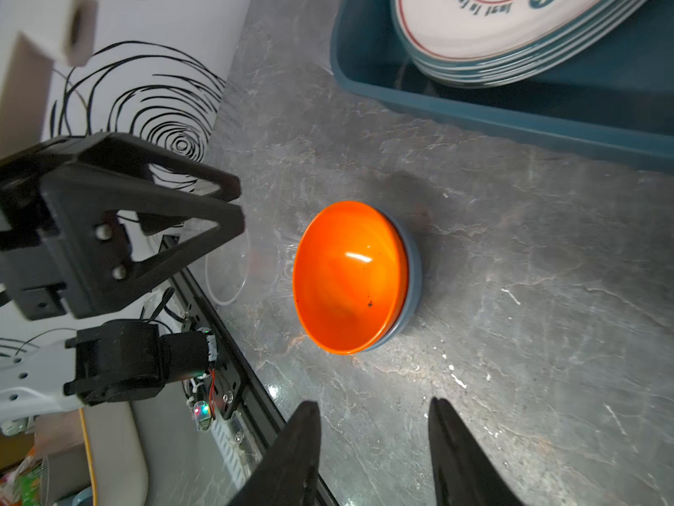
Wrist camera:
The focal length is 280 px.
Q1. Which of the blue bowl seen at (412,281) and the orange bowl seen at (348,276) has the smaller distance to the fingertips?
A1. The blue bowl

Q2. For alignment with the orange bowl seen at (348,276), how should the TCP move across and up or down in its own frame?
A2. Left by 20 mm, down by 56 mm

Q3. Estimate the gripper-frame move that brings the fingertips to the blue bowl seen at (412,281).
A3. Right by 32 mm, down by 26 mm, forward by 116 mm

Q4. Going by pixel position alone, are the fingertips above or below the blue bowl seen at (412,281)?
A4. Below

